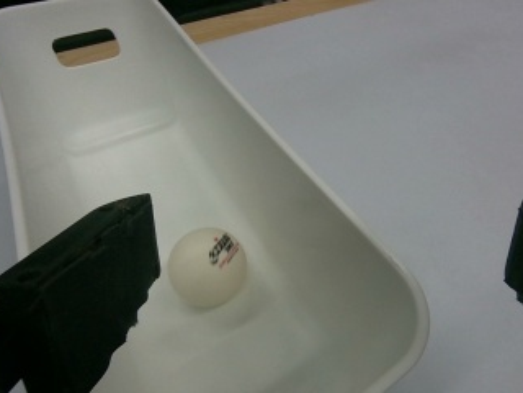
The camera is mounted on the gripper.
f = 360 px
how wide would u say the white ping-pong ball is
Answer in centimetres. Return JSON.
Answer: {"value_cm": 3.8}
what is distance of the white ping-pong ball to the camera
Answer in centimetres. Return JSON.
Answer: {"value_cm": 17.1}
